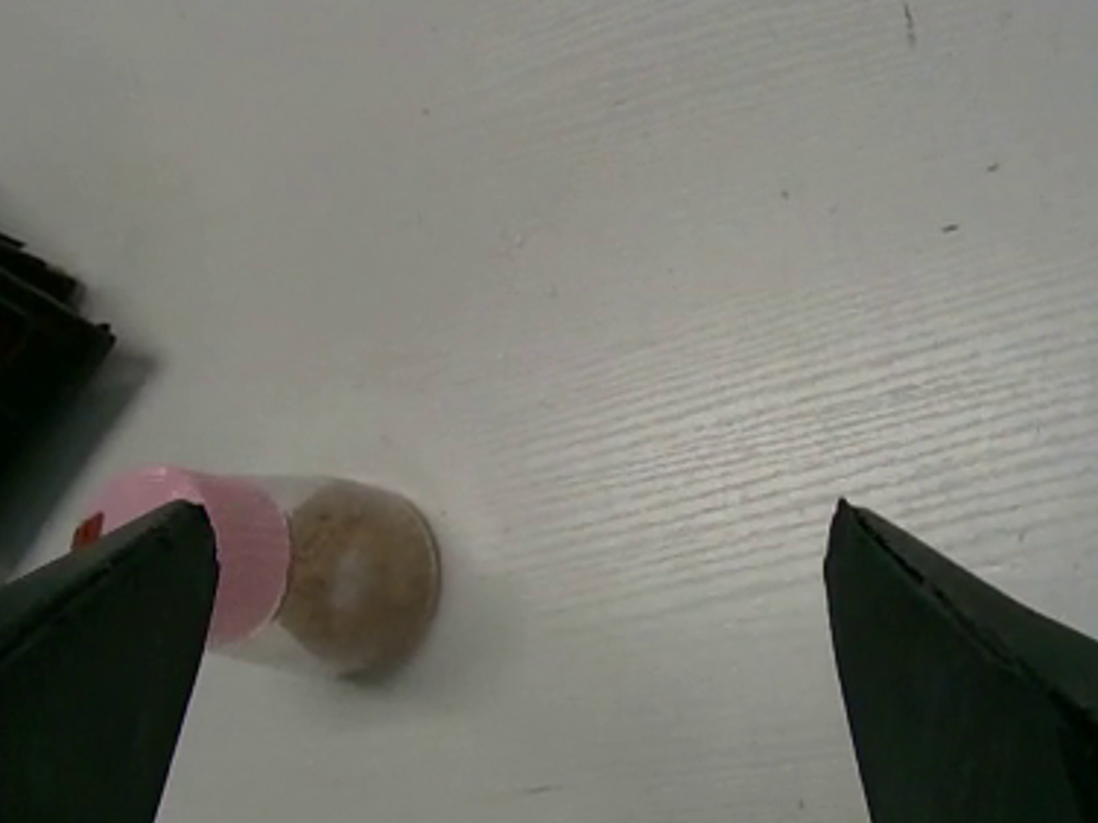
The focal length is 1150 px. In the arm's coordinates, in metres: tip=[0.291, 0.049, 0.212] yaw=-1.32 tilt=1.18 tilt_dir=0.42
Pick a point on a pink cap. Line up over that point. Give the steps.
Pink cap: pixel (246, 518)
Where the gripper would land: (811, 624)
Error right in the image ≈ -0.129 m
Error up in the image ≈ 0.024 m
Image right, in the arm's axes = (cos(yaw), sin(yaw)) = (cos(-1.32), sin(-1.32)) = (0.248, -0.969)
Image up, in the arm's axes = (-sin(yaw), cos(yaw)) = (0.969, 0.248)
Move = error right × image right + error up × image up = -0.129 × (0.248, -0.969) + 0.024 × (0.969, 0.248) = (-0.009, 0.131) m
Target = tip + move = (0.291, 0.049) + (-0.009, 0.131) = (0.282, 0.180) m
Distance to move = √((-0.009)² + 0.131²) = 0.131 m
Lined up before moving (within 0.02 m)? 0.131 ≥ 0.02, so no
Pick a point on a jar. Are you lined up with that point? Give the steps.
Jar: pixel (328, 576)
Where the gripper would land: (811, 624)
Error right in the image ≈ -0.127 m
Error up in the image ≈ 0.013 m
Image right, in the arm's axes = (cos(yaw), sin(yaw)) = (cos(-1.32), sin(-1.32)) = (0.248, -0.969)
Image up, in the arm's axes = (-sin(yaw), cos(yaw)) = (0.969, 0.248)
Move = error right × image right + error up × image up = -0.127 × (0.248, -0.969) + 0.013 × (0.969, 0.248) = (-0.019, 0.126) m
Target = tip + move = (0.291, 0.049) + (-0.019, 0.126) = (0.272, 0.175) m
Distance to move = √((-0.019)² + 0.126²) = 0.127 m
Lined up (within 0.02 m)? 0.127 ≥ 0.02, so no
